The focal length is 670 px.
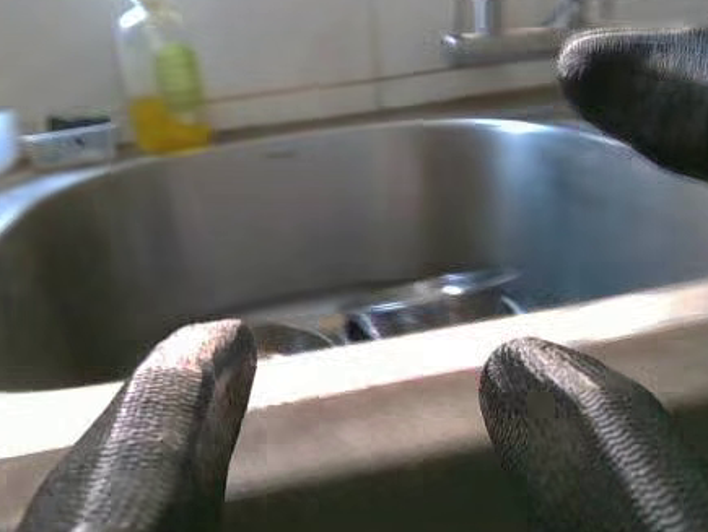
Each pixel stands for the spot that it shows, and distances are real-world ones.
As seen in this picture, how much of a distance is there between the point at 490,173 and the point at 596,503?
58.5 cm

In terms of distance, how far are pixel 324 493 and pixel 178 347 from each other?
9.0 centimetres

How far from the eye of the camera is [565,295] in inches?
23.01

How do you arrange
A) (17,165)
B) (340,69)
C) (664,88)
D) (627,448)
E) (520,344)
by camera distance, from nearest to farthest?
(627,448) < (520,344) < (664,88) < (17,165) < (340,69)

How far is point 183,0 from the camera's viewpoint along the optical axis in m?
0.650

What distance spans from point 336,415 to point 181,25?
52.5 centimetres

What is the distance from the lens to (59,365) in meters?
0.456

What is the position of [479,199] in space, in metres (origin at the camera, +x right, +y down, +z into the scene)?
(0.120, -0.064, 0.649)

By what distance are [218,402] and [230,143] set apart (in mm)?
599

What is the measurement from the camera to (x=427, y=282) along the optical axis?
67.1 centimetres

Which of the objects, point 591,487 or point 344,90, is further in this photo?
point 344,90

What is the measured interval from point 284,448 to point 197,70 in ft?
1.714

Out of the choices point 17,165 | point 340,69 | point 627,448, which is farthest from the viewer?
point 340,69

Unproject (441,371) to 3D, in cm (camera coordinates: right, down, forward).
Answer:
(2.7, 3.2, 20.3)

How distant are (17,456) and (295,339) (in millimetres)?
452

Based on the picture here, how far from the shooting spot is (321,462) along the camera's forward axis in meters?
0.168

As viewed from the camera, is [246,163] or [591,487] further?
[246,163]

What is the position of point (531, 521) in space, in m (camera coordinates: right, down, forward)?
(0.023, 0.033, 0.085)

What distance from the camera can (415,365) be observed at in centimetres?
20.8

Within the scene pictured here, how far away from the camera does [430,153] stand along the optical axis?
0.663 meters

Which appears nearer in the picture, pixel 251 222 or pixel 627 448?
pixel 627 448

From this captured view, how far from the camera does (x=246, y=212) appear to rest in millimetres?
670

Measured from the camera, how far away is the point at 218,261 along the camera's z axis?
676 mm
